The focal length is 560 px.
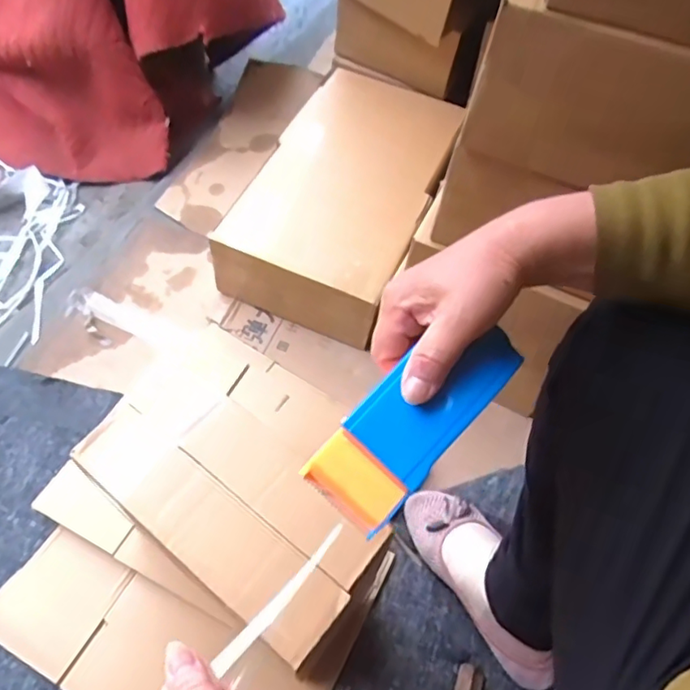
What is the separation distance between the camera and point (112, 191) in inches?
43.68

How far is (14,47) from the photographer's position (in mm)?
1036

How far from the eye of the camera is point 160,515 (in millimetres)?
459

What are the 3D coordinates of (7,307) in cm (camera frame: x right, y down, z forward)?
(-55.6, -6.2, 91.6)

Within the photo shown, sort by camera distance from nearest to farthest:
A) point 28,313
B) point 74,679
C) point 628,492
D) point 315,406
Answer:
point 628,492 < point 74,679 < point 315,406 < point 28,313

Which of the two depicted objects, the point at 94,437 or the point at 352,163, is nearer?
the point at 94,437

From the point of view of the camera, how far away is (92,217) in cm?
106.4

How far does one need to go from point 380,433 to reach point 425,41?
3.059 feet

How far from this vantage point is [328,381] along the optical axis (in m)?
0.83

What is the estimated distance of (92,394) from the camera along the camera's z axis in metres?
0.80

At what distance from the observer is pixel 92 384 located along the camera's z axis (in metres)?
0.82

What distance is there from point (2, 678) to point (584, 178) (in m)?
0.81

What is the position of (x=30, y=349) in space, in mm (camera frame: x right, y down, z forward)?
(-476, 7, 840)

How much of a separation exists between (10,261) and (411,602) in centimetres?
88.8

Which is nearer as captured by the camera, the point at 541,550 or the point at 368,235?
the point at 541,550

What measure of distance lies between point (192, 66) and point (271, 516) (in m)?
1.13

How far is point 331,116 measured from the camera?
3.346ft

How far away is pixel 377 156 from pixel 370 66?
0.892 feet

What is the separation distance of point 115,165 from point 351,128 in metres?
0.49

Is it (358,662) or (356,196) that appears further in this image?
(356,196)

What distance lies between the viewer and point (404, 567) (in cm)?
69.3

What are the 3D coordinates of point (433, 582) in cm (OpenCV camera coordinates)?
(10.9, 29.4, 68.7)

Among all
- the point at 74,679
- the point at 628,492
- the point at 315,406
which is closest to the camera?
the point at 628,492
